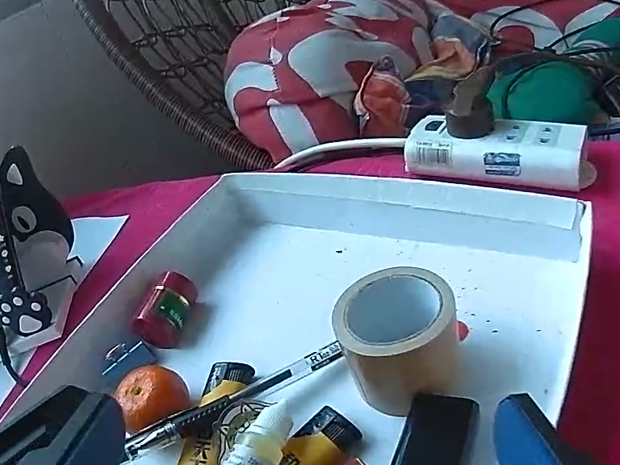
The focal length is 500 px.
Imagine someone sliding the tape roll over to the white power strip. Right or left, in the image? -> right
Using the tape roll as the origin, is the white power strip up or down along the image's vertical axis? -> up
Considering the gripper fingers open to 3 cm, is the tape roll too wide to fit between them? (yes/no) -> yes
